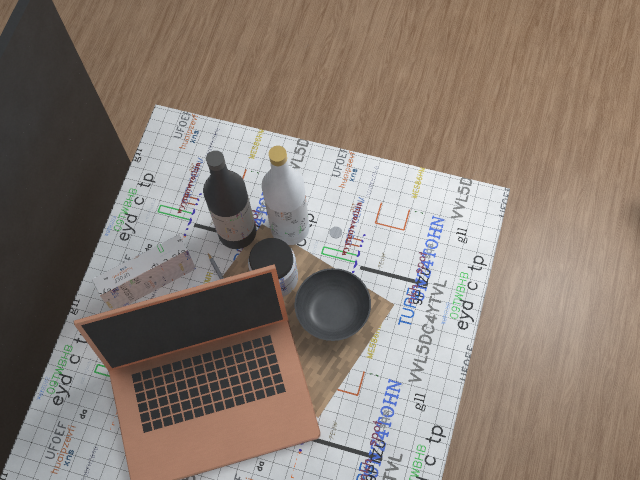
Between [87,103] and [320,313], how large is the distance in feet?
2.256

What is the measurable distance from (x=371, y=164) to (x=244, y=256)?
12.49 inches

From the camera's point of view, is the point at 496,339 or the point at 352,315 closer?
the point at 352,315

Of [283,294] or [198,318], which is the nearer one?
[198,318]

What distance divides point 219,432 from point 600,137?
4.832 feet

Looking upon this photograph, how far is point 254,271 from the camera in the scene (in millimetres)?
1519

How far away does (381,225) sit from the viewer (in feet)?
5.848

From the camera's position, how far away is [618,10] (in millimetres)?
2711

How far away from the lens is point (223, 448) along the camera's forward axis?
1612 mm

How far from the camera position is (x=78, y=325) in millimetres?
1501

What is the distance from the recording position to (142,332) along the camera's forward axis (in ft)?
5.192

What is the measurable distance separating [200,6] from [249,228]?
1278 millimetres

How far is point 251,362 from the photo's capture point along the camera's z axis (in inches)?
65.77

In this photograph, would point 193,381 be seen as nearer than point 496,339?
Yes

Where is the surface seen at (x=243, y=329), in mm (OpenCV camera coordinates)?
(-141, 165, 1682)

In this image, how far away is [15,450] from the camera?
163.7 cm

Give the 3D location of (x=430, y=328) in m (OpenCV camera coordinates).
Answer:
(0.205, 0.164, 1.696)
